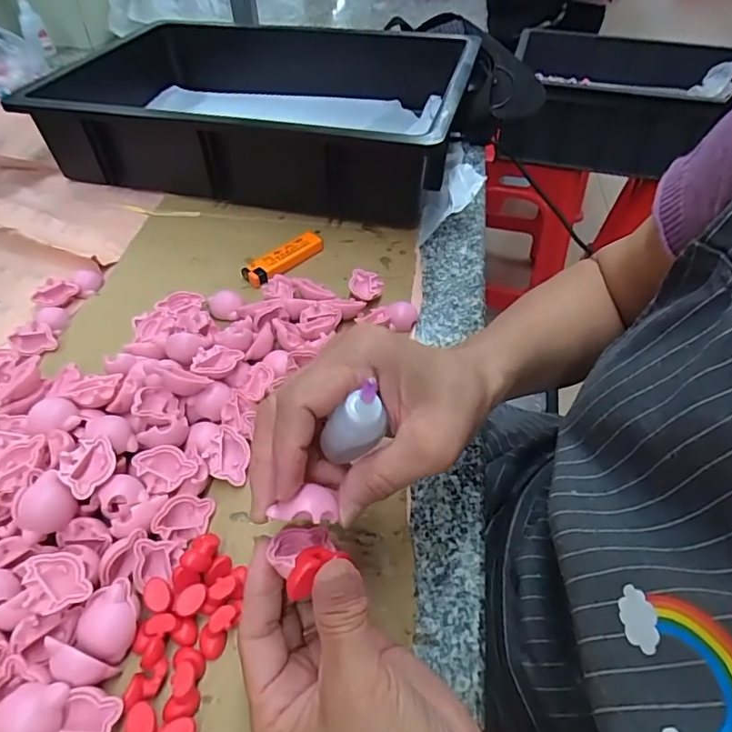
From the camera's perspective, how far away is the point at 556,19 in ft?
5.117

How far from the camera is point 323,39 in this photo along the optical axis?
65.1cm

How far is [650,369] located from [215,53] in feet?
2.267

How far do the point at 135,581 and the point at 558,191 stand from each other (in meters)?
1.375

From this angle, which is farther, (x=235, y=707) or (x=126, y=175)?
(x=126, y=175)

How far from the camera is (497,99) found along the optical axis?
2.417 feet

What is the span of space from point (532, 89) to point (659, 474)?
707 millimetres

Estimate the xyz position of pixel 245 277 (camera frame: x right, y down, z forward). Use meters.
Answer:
(-0.110, -0.080, 0.459)

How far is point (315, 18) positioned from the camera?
1.067 metres

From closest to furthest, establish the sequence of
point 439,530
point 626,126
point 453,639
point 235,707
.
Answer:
point 235,707 < point 453,639 < point 439,530 < point 626,126

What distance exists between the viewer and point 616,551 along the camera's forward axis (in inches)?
8.72

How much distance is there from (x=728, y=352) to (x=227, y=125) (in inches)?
16.65

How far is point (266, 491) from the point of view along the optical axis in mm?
224

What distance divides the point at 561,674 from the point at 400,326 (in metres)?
0.257

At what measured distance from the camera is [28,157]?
0.595m

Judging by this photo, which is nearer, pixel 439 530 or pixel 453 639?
pixel 453 639

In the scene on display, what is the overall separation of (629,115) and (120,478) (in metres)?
1.180

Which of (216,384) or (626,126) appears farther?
(626,126)

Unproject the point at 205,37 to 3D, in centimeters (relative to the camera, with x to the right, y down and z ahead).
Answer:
(-21.5, -43.8, 67.0)

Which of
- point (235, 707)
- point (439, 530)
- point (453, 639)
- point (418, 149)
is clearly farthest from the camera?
point (418, 149)

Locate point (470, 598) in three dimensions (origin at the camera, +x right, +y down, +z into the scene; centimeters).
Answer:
(5.8, 13.0, 28.7)

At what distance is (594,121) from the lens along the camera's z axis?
1077mm

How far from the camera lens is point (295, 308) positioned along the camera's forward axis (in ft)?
1.335
